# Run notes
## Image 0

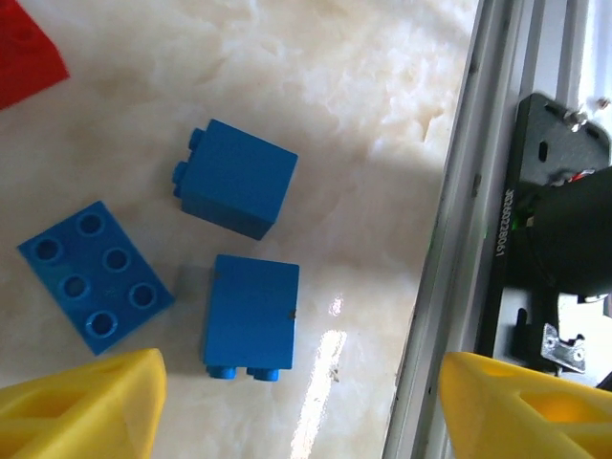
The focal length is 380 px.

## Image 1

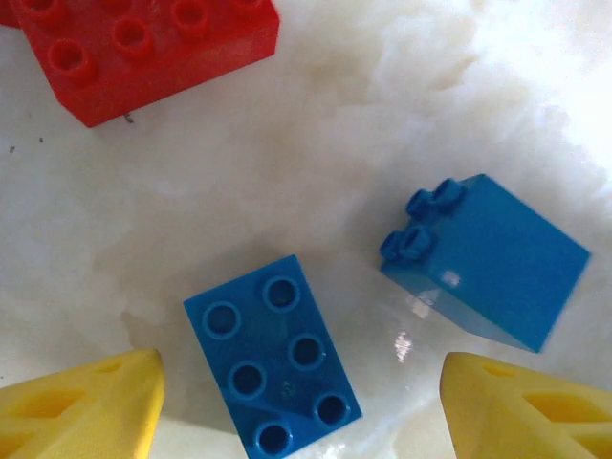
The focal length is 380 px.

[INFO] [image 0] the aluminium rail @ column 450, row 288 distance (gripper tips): 13.4 cm
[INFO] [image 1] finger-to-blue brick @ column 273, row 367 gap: 0.8 cm
